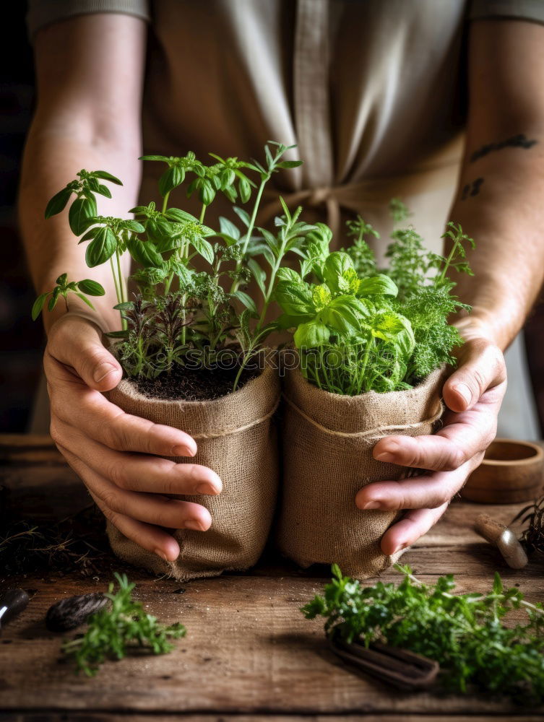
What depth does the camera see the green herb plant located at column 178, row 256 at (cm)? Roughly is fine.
Estimated at 81 centimeters.
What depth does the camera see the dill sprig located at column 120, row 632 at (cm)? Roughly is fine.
Estimated at 69 centimeters.
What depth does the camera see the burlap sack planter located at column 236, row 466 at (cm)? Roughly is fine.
Estimated at 79 centimeters.
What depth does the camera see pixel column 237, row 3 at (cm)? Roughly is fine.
Estimated at 103 centimeters.
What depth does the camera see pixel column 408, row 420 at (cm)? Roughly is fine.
Estimated at 78 centimeters.
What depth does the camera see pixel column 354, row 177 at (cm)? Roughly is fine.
Estimated at 112 centimeters.
